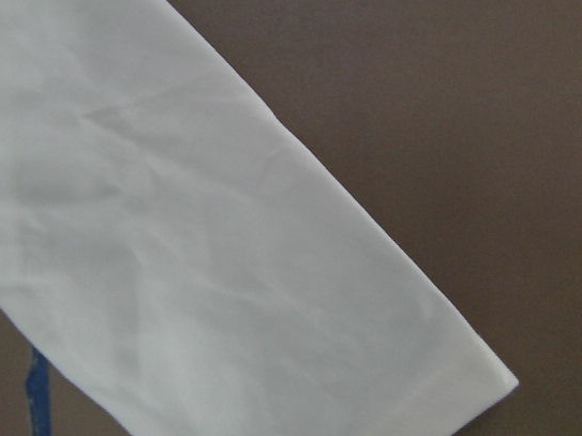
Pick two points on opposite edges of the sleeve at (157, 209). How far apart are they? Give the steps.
Physical size ≈ 12.8 cm
Edges: (27, 338), (264, 104)
Size in the image = √((264 - 27)² + (338 - 104)²) = 333 px
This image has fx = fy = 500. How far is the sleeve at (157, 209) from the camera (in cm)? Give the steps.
Distance = focal length · physical size / size in the image = 500 · 12.8 / 333 = 19.2 cm
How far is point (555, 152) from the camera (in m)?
0.184
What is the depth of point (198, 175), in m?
0.190
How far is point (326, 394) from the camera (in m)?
0.182
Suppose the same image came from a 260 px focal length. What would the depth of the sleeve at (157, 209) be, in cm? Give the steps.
Distance = focal length · physical size / size in the image = 260 · 12.8 / 333 = 10.0 cm
